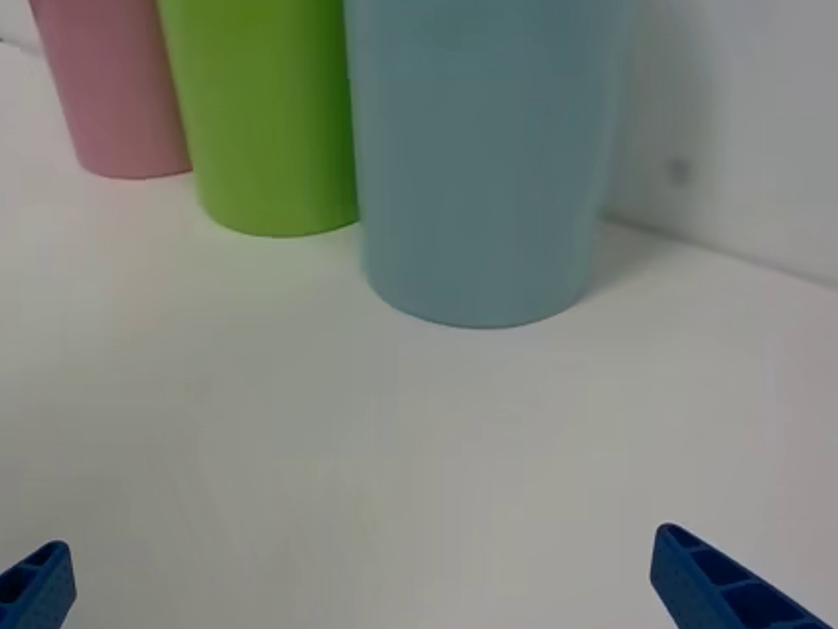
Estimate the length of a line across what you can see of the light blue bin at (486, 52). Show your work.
Real span ≈ 14.0 cm
Opposite edges: (353, 104), (615, 94)
Span in pixels = √((615 - 353)² + (104 - 94)²) = 262 px
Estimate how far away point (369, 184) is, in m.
0.456
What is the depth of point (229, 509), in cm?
36.1
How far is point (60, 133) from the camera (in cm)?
73.8
